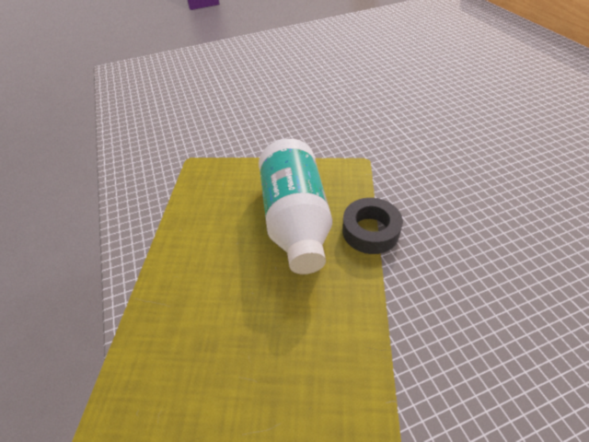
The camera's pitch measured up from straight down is 41 deg.
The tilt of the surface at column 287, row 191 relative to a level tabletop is 14 deg.
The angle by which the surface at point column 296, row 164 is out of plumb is 77 deg.
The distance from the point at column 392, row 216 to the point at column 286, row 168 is 108 mm.
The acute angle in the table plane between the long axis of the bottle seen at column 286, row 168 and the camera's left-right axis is 82 deg.
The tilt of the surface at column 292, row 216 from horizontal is 36 deg.
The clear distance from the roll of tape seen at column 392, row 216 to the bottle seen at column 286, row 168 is 14 mm.
